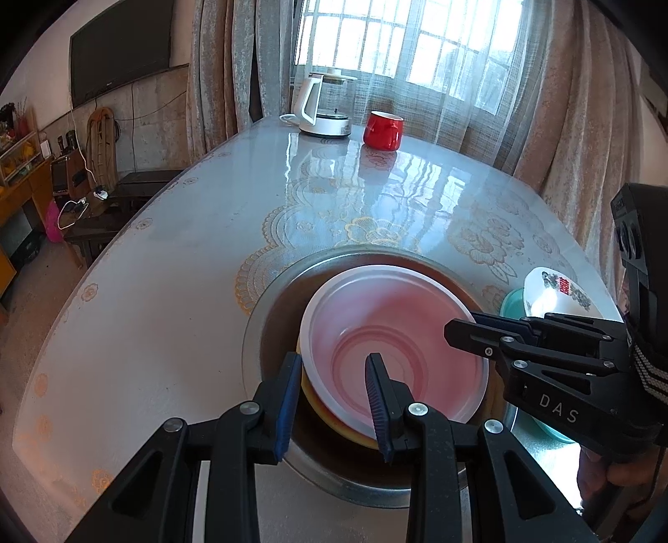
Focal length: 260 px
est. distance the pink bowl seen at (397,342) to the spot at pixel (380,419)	12 centimetres.
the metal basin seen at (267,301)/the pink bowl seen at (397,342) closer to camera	The metal basin.
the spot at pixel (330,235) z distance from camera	29 centimetres.
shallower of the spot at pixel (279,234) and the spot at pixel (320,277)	The spot at pixel (320,277).
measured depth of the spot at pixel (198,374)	16 centimetres.
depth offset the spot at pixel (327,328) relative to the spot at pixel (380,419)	9 centimetres.
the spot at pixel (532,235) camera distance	40 centimetres.
